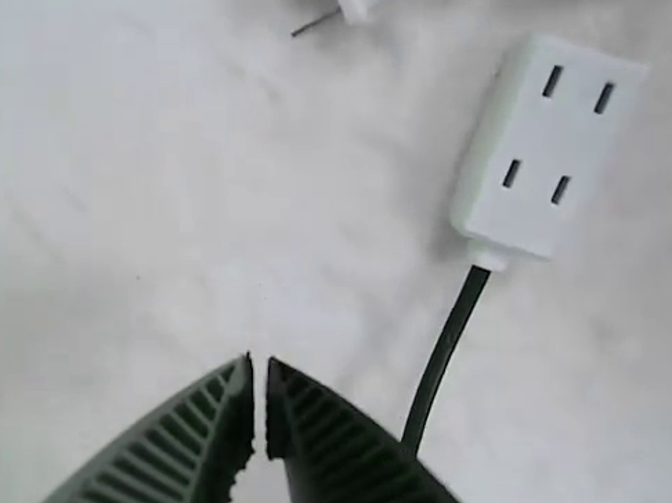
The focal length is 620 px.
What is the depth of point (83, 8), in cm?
15.4
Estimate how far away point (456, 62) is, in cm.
15.8
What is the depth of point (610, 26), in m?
0.155
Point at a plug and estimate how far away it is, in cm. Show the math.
Position in the image: (562, 98)
Endpoints: (491, 268), (584, 48)
Span in pixels = sqrt((584 - 491)^2 + (268 - 48)^2) = 239 px
True span ≈ 6.1 cm
Distance = focal length * true span / span in pixels = 620 * 6.1 / 239 = 15.8 cm
